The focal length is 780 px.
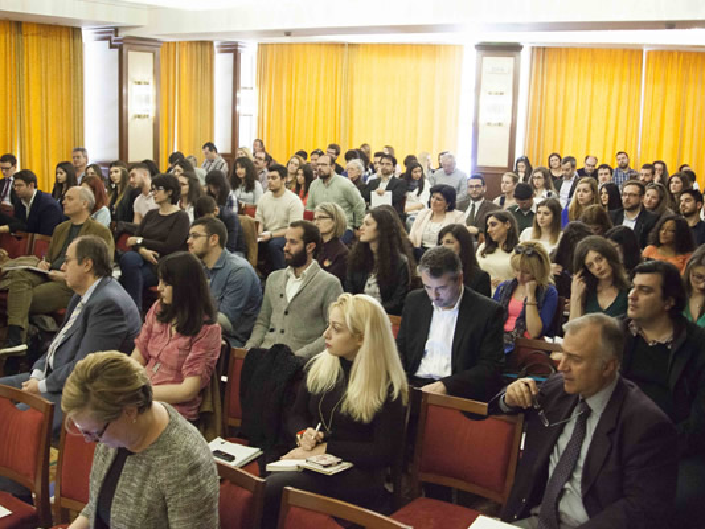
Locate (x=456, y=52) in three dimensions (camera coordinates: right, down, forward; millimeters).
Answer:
(1925, -3918, 14556)

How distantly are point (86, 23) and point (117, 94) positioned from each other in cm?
112

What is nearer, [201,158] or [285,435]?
[285,435]

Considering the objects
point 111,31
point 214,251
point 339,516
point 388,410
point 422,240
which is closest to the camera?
point 339,516

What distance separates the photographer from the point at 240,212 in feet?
29.1

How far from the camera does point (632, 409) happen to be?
2512mm

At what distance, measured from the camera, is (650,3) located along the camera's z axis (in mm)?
8330

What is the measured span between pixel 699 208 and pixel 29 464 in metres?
5.91

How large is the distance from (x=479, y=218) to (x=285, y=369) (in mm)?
4638

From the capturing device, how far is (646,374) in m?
3.27

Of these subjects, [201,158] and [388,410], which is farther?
[201,158]

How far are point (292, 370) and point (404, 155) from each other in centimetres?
1207

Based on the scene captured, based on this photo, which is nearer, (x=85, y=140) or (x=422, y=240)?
(x=422, y=240)

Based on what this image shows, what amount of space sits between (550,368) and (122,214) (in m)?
5.55

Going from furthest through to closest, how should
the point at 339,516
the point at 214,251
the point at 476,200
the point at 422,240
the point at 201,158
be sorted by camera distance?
the point at 201,158 > the point at 476,200 > the point at 422,240 > the point at 214,251 > the point at 339,516

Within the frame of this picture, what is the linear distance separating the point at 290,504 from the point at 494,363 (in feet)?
5.14

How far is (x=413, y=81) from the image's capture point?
14.9 metres

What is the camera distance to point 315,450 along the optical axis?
3053mm

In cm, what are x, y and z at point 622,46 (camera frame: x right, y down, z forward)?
(473, -382, 1395)

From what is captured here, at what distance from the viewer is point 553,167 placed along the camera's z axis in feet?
39.9

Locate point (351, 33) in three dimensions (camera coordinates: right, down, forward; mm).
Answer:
(-20, -3090, 10506)

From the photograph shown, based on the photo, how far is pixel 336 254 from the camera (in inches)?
219

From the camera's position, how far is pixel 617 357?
2.58 meters
